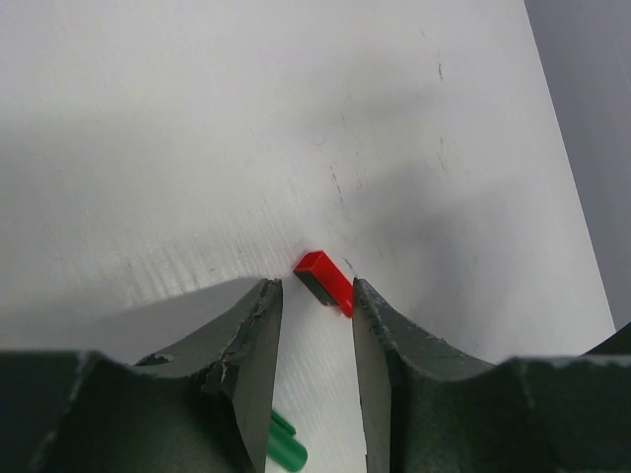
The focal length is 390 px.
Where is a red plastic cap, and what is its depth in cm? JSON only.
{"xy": [316, 270], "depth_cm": 15.9}
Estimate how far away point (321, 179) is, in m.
0.179
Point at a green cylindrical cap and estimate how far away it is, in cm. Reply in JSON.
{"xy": [286, 450], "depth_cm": 14.7}
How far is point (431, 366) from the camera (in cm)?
6.8
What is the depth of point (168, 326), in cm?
13.2
